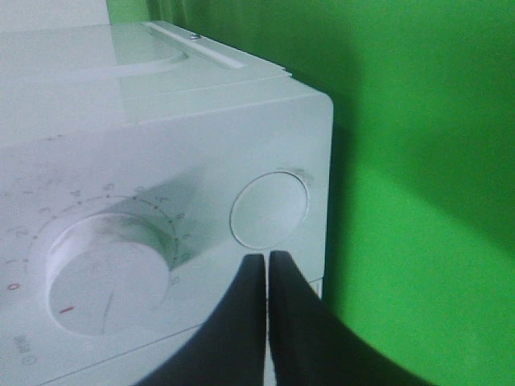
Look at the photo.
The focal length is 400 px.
- the round button at x=270, y=205 width (m): 0.034
- the round button at x=270, y=205 camera depth (m): 0.157
